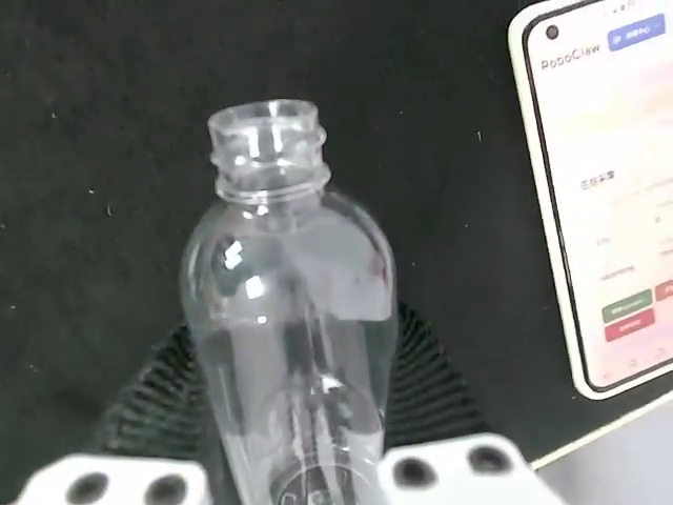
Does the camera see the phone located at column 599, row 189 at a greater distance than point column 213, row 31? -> yes
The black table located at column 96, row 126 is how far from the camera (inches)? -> About 6 inches.
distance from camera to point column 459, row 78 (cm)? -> Maybe 17 centimetres.
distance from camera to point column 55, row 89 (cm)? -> Point column 55, row 89 sits about 15 centimetres away.
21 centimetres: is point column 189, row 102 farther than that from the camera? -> no
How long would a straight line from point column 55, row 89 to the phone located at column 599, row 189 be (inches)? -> I'd say 8 inches.
